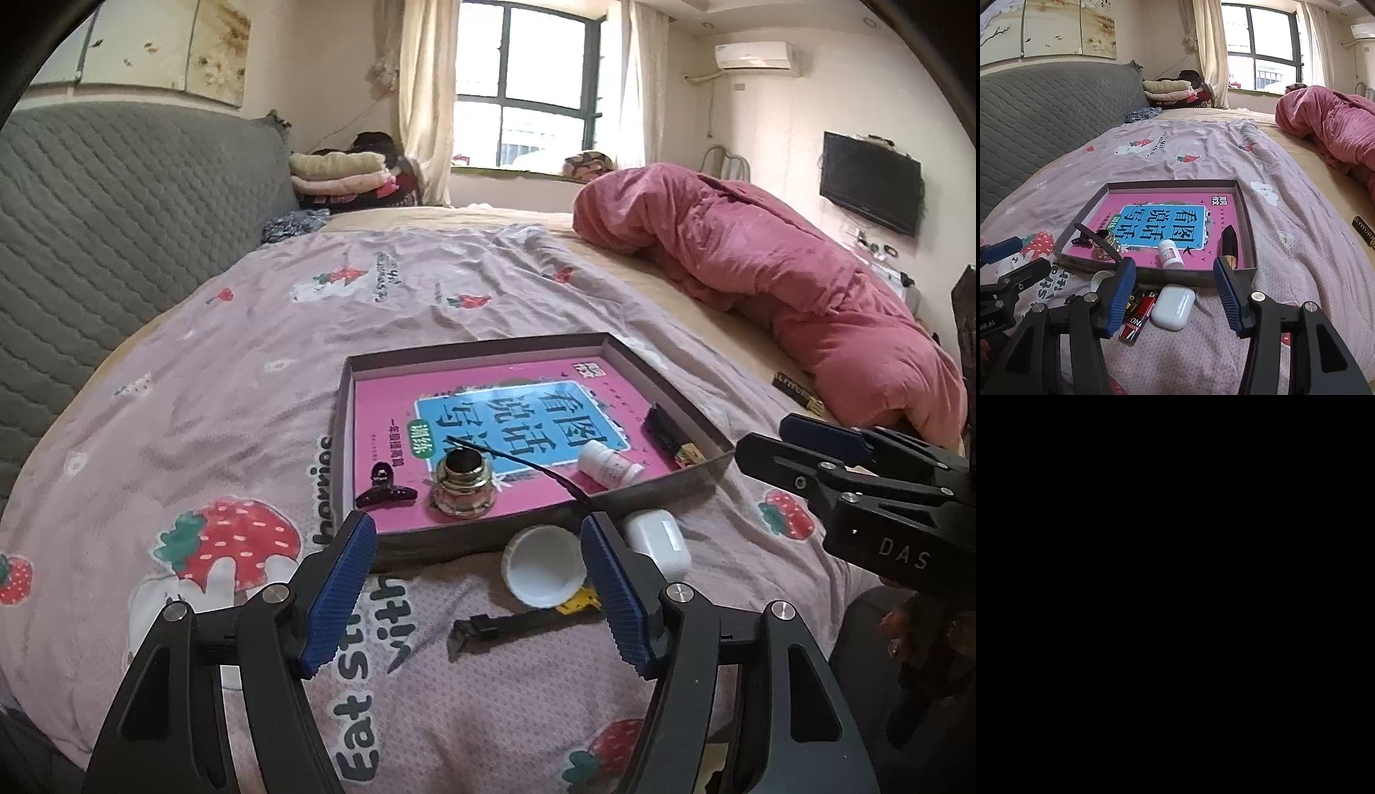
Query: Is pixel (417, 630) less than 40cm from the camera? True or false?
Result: true
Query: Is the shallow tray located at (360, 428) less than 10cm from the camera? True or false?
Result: false
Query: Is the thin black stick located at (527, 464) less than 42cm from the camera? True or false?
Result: true
